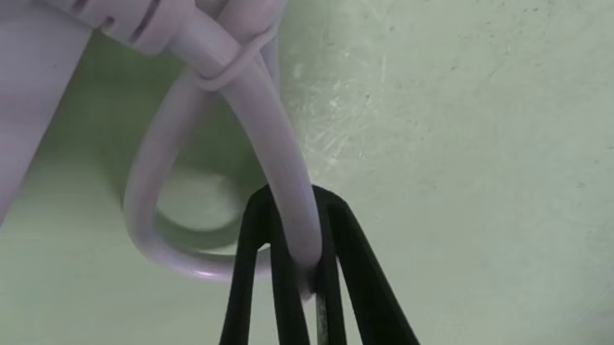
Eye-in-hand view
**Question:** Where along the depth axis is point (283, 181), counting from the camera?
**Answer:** ~9.9 cm

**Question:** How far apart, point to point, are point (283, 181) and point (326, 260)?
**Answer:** ~1.8 cm

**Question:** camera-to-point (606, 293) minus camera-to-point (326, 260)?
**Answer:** ~10.8 cm

